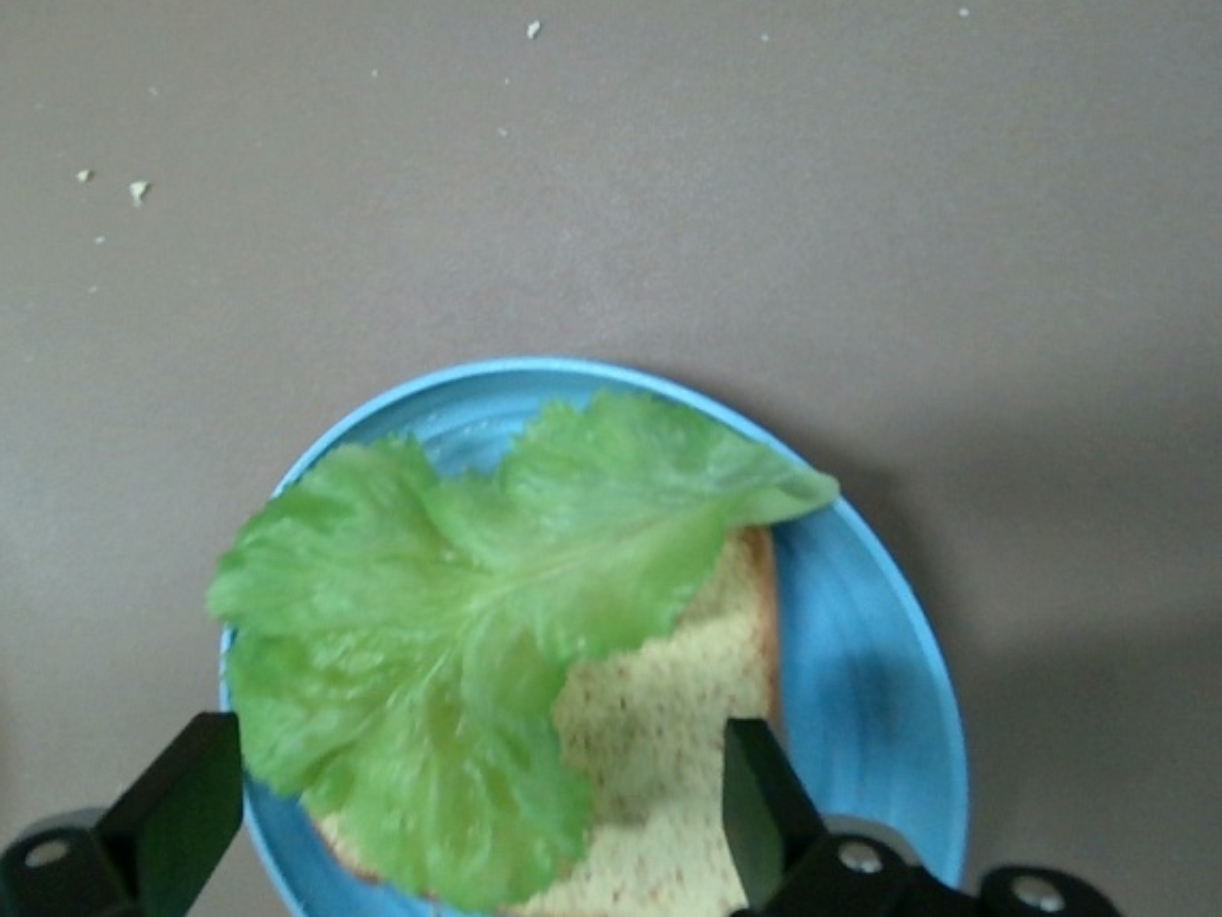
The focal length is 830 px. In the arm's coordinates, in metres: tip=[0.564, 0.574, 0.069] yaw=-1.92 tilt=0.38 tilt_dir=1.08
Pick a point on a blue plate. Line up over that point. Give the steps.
Blue plate: pixel (877, 751)
Where the gripper would land: (537, 692)
Gap right in the picture ≈ 0.073 m
Gap up in the picture ≈ -0.018 m
Picture right, in the arm's axes = (cos(yaw), sin(yaw)) = (cos(-1.92), sin(-1.92)) = (-0.342, -0.940)
Picture up, in the arm's axes = (-sin(yaw), cos(yaw)) = (0.940, -0.342)
Move = gap right × picture right + gap up × picture up = 0.073 × (-0.342, -0.940) + (-0.018) × (0.940, -0.342) = (-0.042, -0.062) m
New position = tip + move = (0.564, 0.574) + (-0.042, -0.062) = (0.522, 0.512) m
Distance to move = √((-0.042)² + (-0.062)²) = 0.075 m
Already lined up (within 0.02 m)? 0.075 ≥ 0.02, so no
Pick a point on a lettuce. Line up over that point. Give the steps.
Lettuce: pixel (408, 608)
Where the gripper would land: (537, 692)
Gap right in the picture ≈ -0.037 m
Gap up in the picture ≈ 0.014 m
Picture right, in the arm's axes = (cos(yaw), sin(yaw)) = (cos(-1.92), sin(-1.92)) = (-0.342, -0.940)
Picture up, in the arm's axes = (-sin(yaw), cos(yaw)) = (0.940, -0.342)
Move = gap right × picture right + gap up × picture up = -0.037 × (-0.342, -0.940) + 0.014 × (0.940, -0.342) = (0.026, 0.030) m
New position = tip + move = (0.564, 0.574) + (0.026, 0.030) = (0.590, 0.604) m
Distance to move = √(0.026² + 0.030²) = 0.040 m
Already lined up (within 0.02 m)? 0.040 ≥ 0.02, so no
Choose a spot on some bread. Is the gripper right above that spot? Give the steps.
Bread: pixel (640, 715)
Where the gripper would land: (537, 692)
Gap right in the picture ≈ 0.017 m
Gap up in the picture ≈ -0.012 m
Picture right, in the arm's axes = (cos(yaw), sin(yaw)) = (cos(-1.92), sin(-1.92)) = (-0.342, -0.940)
Picture up, in the arm's axes = (-sin(yaw), cos(yaw)) = (0.940, -0.342)
Move = gap right × picture right + gap up × picture up = 0.017 × (-0.342, -0.940) + (-0.012) × (0.940, -0.342) = (-0.017, -0.012) m
New position = tip + move = (0.564, 0.574) + (-0.017, -0.012) = (0.547, 0.562) m
Distance to move = √((-0.017)² + (-0.012)²) = 0.021 m
Lined up (within 0.02 m)? 0.021 ≥ 0.02, so no
